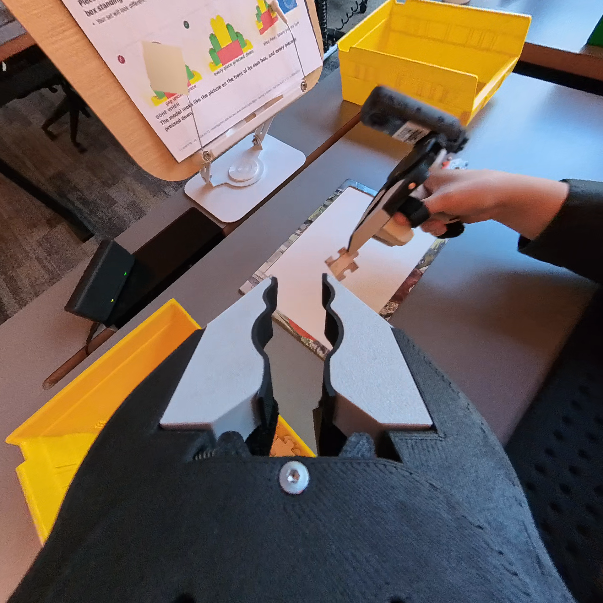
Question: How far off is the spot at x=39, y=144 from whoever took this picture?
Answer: Around 196.8 centimeters.

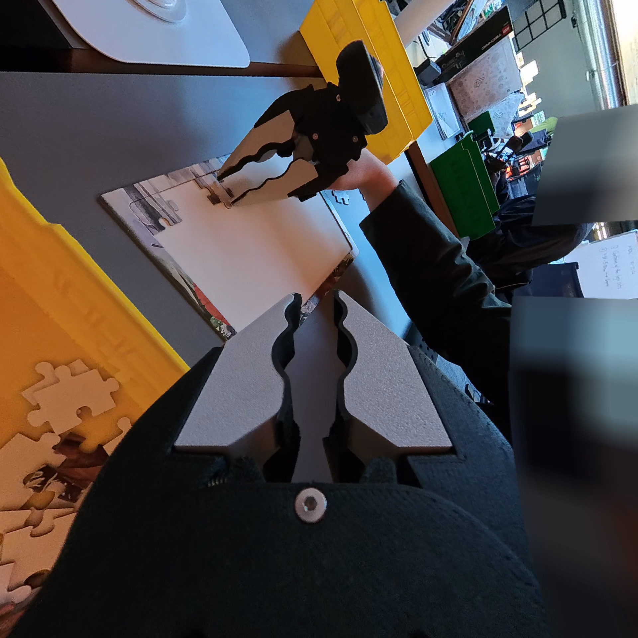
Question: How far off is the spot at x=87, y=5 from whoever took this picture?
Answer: Around 24.3 centimeters.

